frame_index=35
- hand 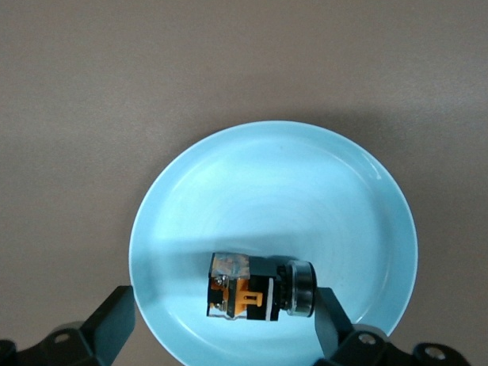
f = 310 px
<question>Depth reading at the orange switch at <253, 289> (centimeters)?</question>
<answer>18 cm</answer>
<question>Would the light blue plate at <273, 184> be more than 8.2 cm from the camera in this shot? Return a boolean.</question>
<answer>True</answer>
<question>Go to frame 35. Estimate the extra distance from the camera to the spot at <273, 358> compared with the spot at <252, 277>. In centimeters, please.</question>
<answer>4 cm</answer>
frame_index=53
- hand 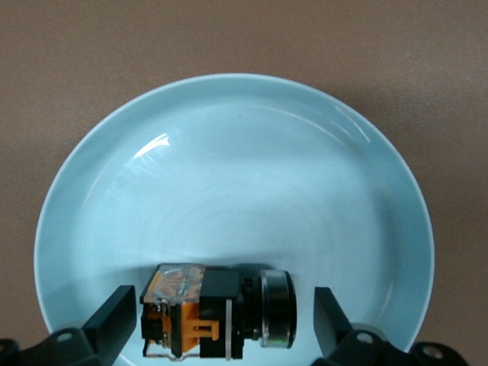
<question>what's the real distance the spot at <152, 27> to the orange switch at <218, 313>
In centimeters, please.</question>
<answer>13 cm</answer>
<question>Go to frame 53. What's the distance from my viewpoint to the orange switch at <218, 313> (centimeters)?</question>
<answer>13 cm</answer>
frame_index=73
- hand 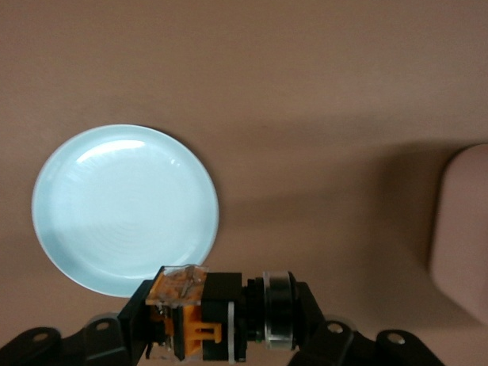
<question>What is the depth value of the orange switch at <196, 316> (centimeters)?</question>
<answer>13 cm</answer>
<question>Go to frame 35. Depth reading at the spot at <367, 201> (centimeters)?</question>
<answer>20 cm</answer>
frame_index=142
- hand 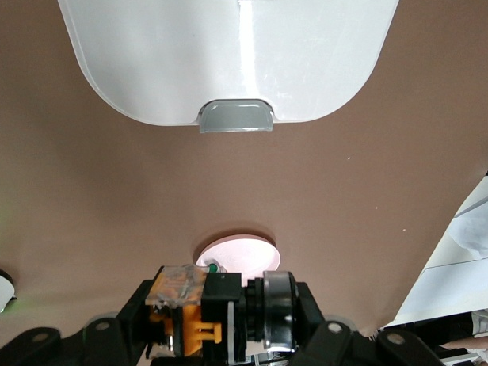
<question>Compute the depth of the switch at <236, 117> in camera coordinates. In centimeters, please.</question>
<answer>26 cm</answer>
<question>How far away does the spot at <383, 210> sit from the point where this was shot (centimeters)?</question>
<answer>64 cm</answer>
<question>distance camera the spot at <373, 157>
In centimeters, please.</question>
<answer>53 cm</answer>
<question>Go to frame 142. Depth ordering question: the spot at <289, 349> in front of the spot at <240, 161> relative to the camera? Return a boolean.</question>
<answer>True</answer>
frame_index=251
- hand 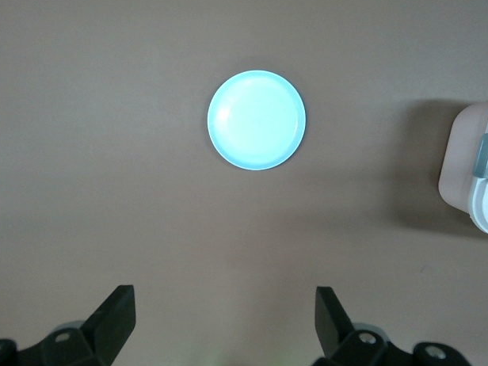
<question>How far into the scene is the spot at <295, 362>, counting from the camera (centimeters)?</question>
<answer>68 cm</answer>
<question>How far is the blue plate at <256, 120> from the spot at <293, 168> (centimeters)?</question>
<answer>12 cm</answer>
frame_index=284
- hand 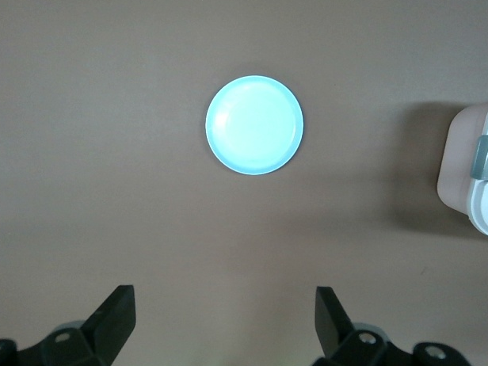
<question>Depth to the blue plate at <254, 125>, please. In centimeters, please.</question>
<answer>60 cm</answer>
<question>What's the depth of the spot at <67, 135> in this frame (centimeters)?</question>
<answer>62 cm</answer>
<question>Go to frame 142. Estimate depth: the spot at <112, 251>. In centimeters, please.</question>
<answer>59 cm</answer>
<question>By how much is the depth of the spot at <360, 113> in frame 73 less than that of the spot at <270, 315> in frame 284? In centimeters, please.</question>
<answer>30 cm</answer>
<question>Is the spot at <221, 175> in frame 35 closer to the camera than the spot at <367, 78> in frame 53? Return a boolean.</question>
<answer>False</answer>
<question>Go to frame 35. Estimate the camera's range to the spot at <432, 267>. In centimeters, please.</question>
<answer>22 cm</answer>
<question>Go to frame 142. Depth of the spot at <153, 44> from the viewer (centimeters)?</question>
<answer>22 cm</answer>
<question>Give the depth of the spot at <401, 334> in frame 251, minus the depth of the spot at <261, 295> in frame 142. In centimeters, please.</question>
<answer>52 cm</answer>
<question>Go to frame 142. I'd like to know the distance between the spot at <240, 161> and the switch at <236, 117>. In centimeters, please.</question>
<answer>23 cm</answer>
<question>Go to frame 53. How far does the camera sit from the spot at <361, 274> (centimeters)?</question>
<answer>16 cm</answer>
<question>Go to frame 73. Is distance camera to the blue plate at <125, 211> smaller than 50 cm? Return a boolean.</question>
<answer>True</answer>
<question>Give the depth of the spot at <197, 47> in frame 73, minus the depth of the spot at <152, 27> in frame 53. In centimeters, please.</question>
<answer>18 cm</answer>
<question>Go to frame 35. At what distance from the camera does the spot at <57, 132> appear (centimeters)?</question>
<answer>20 cm</answer>
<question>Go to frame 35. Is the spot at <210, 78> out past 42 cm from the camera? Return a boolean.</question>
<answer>False</answer>
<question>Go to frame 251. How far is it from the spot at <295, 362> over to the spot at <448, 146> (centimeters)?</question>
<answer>55 cm</answer>
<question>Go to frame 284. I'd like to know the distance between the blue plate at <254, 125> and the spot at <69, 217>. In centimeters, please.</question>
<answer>43 cm</answer>
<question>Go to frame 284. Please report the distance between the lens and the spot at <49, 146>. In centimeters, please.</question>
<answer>62 cm</answer>
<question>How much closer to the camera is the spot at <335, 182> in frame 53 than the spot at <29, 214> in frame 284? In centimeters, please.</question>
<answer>50 cm</answer>
